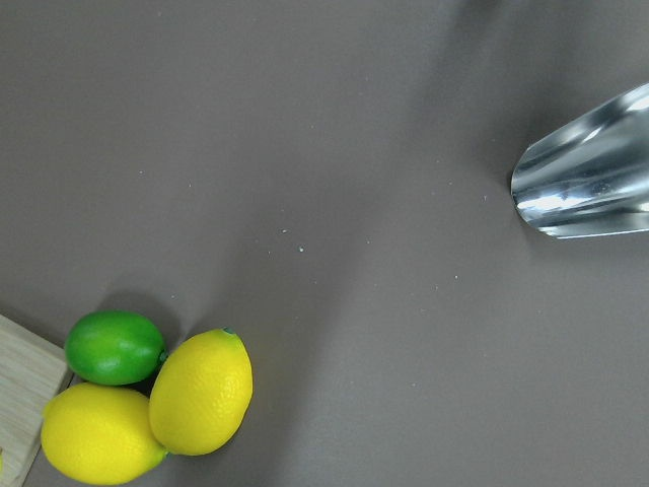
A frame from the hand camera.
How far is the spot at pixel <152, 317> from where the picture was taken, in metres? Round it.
0.37 metres
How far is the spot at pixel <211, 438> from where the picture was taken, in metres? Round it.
0.32 metres
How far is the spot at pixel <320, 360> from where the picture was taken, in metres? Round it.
0.36 metres
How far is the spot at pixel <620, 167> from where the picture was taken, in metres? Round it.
0.33 metres
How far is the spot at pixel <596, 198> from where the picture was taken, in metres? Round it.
0.33 metres
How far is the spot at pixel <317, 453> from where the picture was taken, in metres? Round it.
0.36 metres
